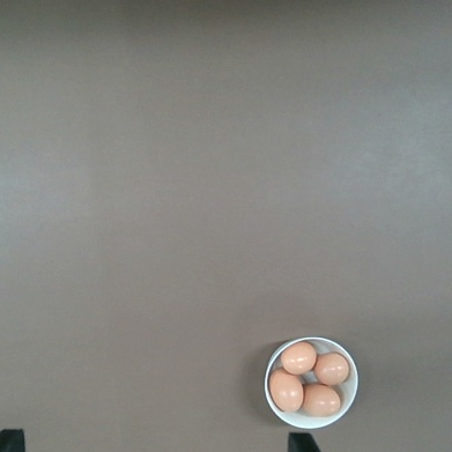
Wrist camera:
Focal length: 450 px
The estimated width of the orange-brown egg at (286, 387) is 4 centimeters.
From where the picture was taken, the bowl at (298, 419) is about 56 centimeters away.
The depth of the orange-brown egg at (286, 387) is 56 centimeters.
The bowl at (298, 419) and the orange-brown egg at (286, 387) are 5 centimeters apart.
